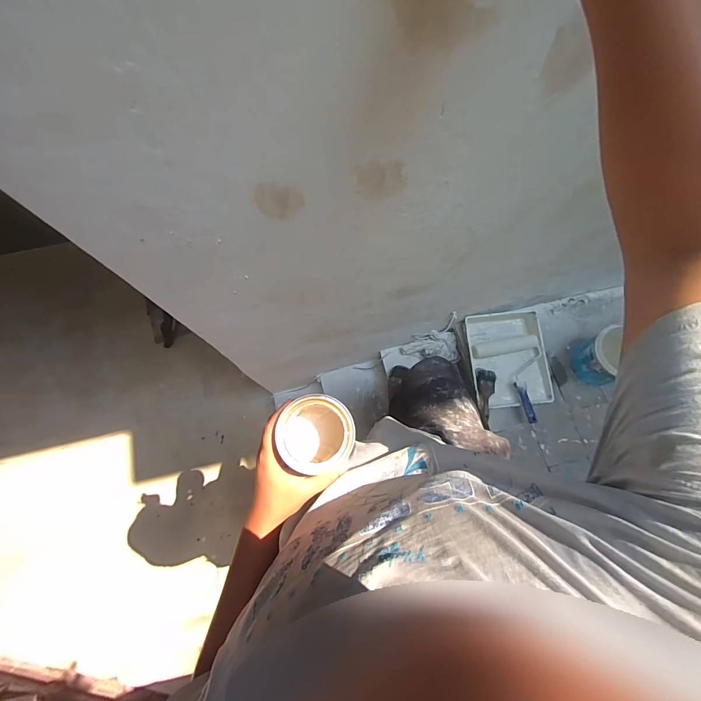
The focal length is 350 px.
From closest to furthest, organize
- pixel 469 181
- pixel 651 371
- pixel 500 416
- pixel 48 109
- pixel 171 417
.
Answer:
pixel 651 371 → pixel 48 109 → pixel 469 181 → pixel 500 416 → pixel 171 417

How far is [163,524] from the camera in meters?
1.76

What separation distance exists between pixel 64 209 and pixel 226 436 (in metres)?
1.62

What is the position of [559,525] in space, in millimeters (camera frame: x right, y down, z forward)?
(139, 117, 234)

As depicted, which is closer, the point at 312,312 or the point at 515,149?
the point at 515,149

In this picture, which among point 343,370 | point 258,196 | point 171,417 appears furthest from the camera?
point 171,417

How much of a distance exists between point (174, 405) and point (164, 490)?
43.7 cm

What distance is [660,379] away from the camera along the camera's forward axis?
0.25 meters

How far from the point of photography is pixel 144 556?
1.73 meters

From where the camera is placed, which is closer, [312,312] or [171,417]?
[312,312]

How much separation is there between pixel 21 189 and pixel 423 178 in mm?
554

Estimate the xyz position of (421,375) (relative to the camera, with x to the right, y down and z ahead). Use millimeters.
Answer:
(183, 65, 905)

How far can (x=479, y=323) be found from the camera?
1.43 meters

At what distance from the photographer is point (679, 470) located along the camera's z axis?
21.1 cm

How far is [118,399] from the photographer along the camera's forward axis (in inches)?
74.96

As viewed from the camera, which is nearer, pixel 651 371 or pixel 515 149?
pixel 651 371

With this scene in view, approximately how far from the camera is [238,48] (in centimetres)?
35.1

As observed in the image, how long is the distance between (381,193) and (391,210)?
0.176ft

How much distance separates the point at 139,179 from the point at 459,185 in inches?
19.49

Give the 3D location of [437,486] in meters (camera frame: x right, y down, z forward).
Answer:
(0.081, 0.128, 0.329)

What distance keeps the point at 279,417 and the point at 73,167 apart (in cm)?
39.8

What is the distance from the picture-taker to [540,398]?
1304 millimetres

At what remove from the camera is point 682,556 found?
0.598ft
